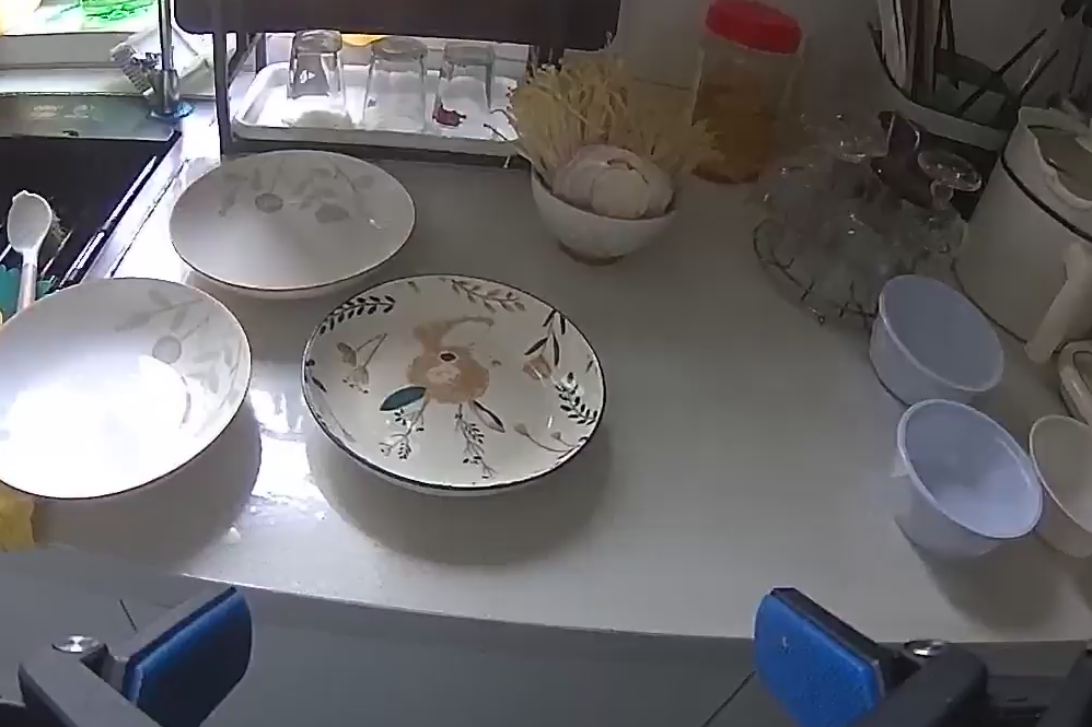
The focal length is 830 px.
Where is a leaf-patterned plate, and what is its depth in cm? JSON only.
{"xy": [449, 384], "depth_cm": 51.4}
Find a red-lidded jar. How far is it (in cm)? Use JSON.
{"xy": [746, 78], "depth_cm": 69.5}
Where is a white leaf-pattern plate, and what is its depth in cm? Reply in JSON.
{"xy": [285, 221], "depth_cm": 61.8}
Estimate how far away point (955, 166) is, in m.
0.600
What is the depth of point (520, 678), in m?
0.502
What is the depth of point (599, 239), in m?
0.591
